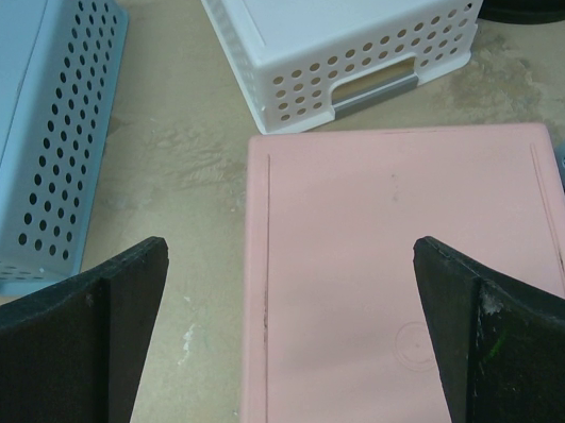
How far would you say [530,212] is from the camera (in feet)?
0.779

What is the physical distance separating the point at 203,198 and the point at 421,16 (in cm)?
22.3

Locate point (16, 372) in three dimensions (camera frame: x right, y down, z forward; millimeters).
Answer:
(-45, 27, 71)

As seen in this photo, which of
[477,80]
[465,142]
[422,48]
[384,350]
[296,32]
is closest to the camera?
[384,350]

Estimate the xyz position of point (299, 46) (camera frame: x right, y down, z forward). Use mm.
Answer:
(12, -117, 293)

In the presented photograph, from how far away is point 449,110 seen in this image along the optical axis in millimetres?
357

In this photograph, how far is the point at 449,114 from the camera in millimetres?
356

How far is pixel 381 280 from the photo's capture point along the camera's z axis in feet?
0.765

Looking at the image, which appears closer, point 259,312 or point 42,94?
point 259,312

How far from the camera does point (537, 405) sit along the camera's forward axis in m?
0.075

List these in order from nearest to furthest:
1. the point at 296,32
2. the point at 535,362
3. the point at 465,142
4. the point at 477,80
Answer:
the point at 535,362
the point at 465,142
the point at 296,32
the point at 477,80

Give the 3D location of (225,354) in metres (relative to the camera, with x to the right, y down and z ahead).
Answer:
(-0.042, 0.105, 0.309)

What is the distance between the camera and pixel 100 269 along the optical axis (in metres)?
0.112

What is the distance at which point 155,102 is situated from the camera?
1.281 feet

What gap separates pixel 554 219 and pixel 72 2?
0.393m

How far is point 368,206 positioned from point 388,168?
0.028 metres

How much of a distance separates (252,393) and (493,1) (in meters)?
0.376

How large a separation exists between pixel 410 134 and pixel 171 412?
0.827 feet

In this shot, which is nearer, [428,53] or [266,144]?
[266,144]

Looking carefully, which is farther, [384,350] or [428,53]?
[428,53]

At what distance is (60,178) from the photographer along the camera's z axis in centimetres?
32.3

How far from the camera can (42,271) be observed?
1.012 feet

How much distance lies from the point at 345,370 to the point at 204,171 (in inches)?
8.25
